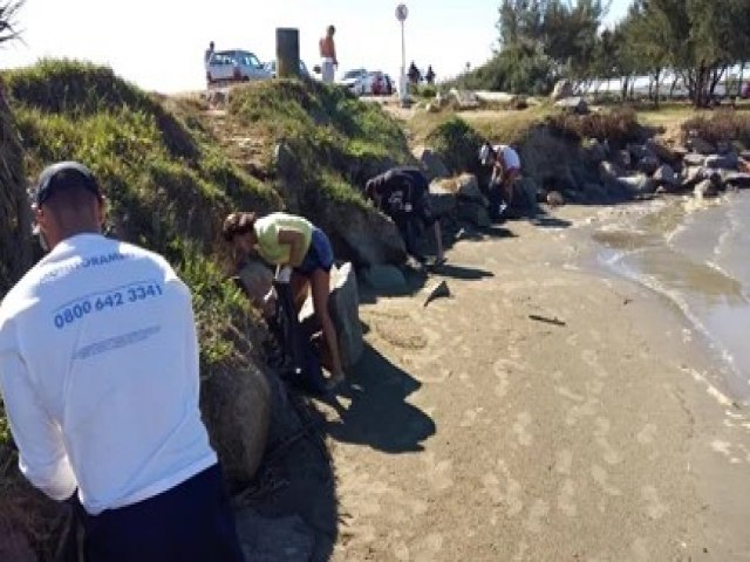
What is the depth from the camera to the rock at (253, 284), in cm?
780.1
